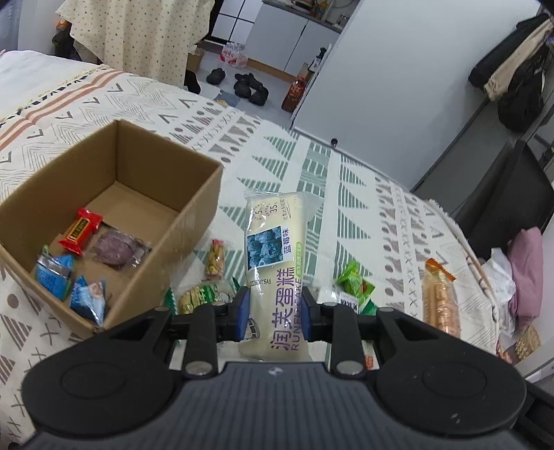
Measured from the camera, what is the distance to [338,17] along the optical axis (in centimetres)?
196.1

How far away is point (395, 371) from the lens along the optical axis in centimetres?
5.4

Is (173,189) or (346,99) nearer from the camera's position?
(173,189)

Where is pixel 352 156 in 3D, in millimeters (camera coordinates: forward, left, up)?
(1516, -488, 461)

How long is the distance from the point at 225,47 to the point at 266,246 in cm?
255.3

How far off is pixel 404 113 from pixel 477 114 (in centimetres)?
49.5

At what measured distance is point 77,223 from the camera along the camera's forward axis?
21.5 centimetres

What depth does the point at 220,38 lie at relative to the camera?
2.425 m

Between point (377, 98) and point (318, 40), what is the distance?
1242 mm

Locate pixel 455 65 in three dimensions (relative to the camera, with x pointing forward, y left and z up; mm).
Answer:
(923, -994, 907)

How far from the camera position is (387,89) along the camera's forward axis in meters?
1.174

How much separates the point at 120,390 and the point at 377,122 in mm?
1584

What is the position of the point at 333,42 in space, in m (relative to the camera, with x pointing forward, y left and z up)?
(1.888, -0.551, 1.757)

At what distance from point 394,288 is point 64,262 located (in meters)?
0.434

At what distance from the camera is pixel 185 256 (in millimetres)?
234

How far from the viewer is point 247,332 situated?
0.424 ft

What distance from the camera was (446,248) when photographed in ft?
1.624

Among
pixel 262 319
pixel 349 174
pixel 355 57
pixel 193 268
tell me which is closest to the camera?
pixel 262 319

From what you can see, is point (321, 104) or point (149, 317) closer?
point (149, 317)

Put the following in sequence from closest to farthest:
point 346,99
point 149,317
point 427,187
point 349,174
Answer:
1. point 149,317
2. point 349,174
3. point 346,99
4. point 427,187

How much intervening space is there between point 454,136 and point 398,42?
2.169 feet

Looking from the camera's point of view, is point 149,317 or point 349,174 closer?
point 149,317

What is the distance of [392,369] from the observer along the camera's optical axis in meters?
0.055
